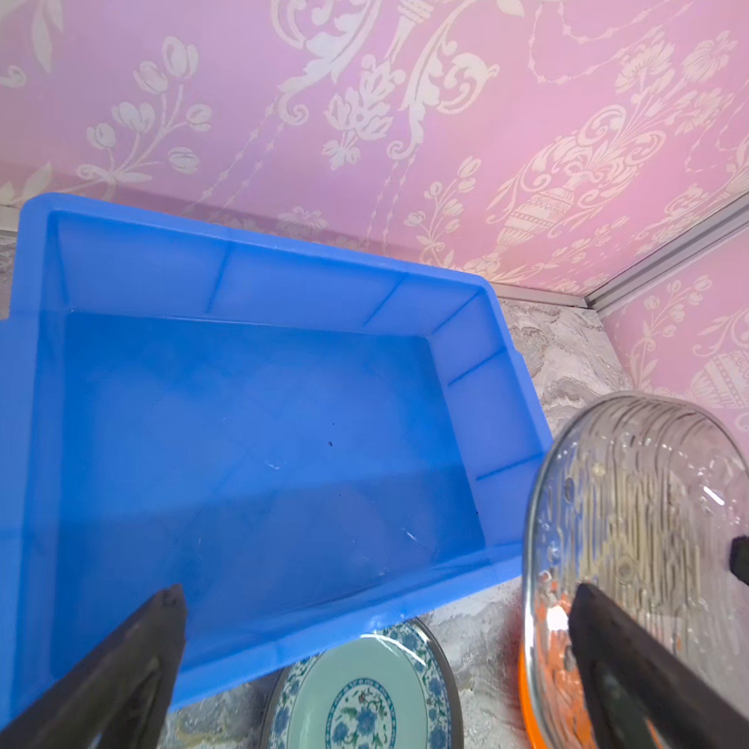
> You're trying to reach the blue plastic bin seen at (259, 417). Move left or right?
Left.
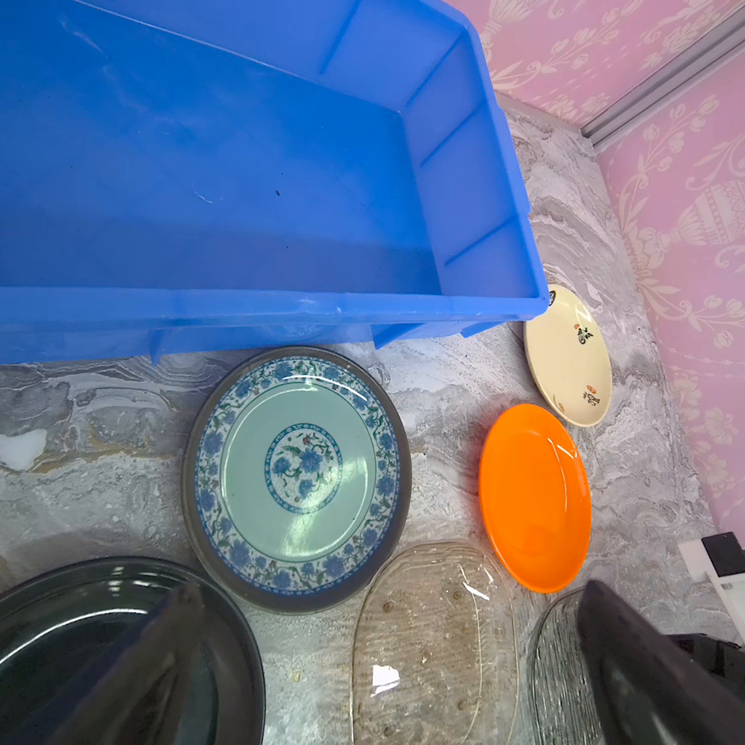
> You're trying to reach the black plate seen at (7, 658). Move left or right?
Left.
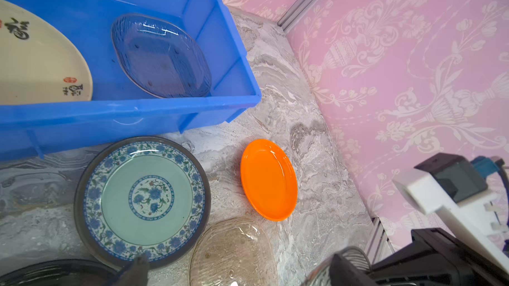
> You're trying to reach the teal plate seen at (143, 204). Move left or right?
Left.
